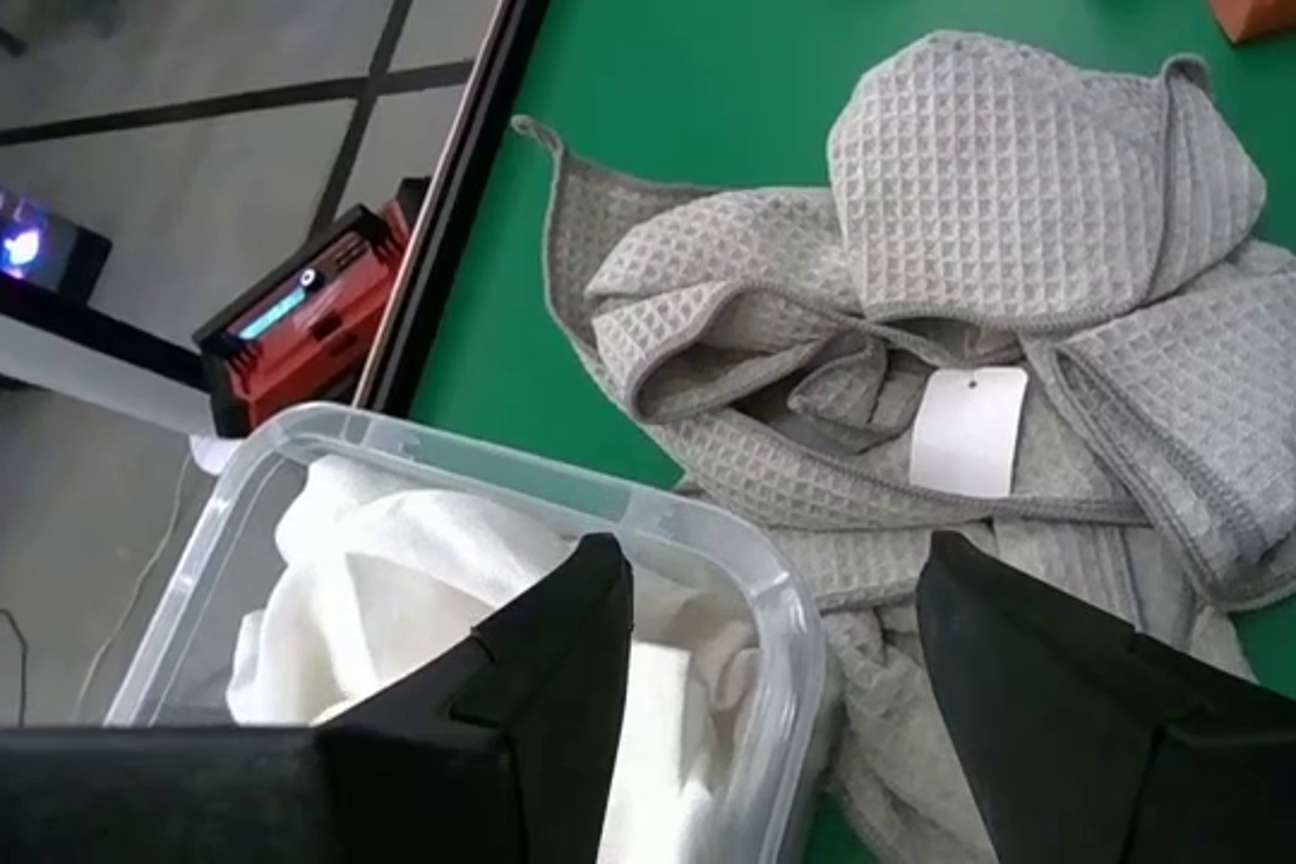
Which way should the white cloth at column 414, row 560 slide to get closer to the centre of the photo, left or right?
a. left b. right
b

Swinging the camera right or left: which one points it more at the dark grey waffle towel at column 1021, row 231?
a. right b. left
a

